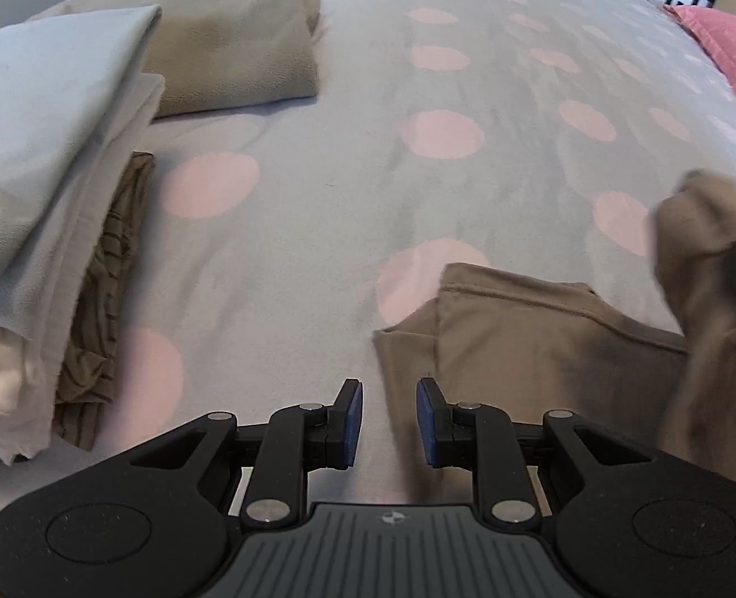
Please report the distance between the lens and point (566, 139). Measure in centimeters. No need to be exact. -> 34
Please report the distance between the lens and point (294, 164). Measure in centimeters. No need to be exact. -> 29
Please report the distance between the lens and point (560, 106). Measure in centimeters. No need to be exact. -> 38
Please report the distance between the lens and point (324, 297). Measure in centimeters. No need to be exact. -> 24
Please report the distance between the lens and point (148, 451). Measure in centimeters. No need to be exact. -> 8
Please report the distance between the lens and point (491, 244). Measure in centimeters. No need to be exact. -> 26
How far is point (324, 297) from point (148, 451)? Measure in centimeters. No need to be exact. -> 17
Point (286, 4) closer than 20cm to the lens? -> No.
